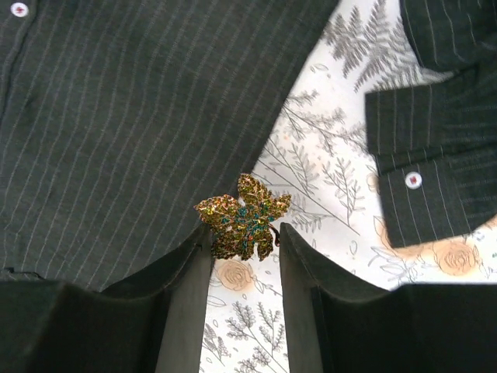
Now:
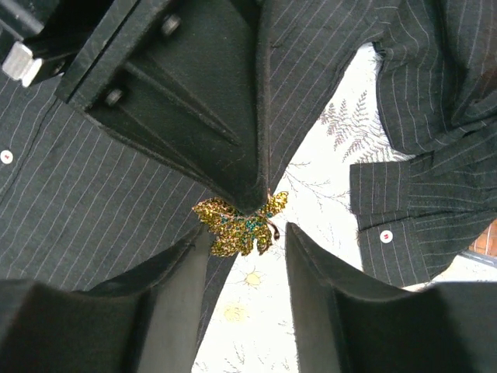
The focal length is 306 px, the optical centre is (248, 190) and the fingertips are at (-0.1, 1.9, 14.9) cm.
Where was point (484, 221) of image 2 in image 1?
out of view
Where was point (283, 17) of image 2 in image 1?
out of view
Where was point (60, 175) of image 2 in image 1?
[39, 132]
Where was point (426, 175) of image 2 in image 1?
[468, 97]
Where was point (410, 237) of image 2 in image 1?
[445, 179]
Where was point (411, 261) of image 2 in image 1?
[447, 209]
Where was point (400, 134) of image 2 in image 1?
[431, 45]
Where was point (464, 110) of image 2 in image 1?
out of view
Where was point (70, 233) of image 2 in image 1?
[57, 194]
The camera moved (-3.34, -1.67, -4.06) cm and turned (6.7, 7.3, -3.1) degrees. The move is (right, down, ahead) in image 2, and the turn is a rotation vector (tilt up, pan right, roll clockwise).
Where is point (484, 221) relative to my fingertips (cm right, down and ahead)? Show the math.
Same point in image 1: out of view, so can't triangulate
Depth by eye ≈ 23.1 cm
Right of the camera ≈ 18.1 cm
Down from the camera ≈ 2.4 cm
Offset = (right, down, depth) - fingertips = (18.1, 2.4, 23.1) - (-0.1, 1.9, 14.9) = (18.2, 0.5, 8.2) cm
Between the fingers? no
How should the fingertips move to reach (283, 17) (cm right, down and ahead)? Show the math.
Same point in image 1: out of view, so can't triangulate
Depth by eye ≈ 26.7 cm
Right of the camera = (x - centre x) · depth / focal length = (283 - 248) · 26.7 / 306 = 3.1 cm
Down from the camera = (y - centre y) · depth / focal length = (17 - 190) · 26.7 / 306 = -15.1 cm
Offset = (right, down, depth) - fingertips = (3.1, -15.1, 26.7) - (-0.1, 1.9, 14.9) = (3.2, -17.0, 11.8) cm
Between the fingers? no
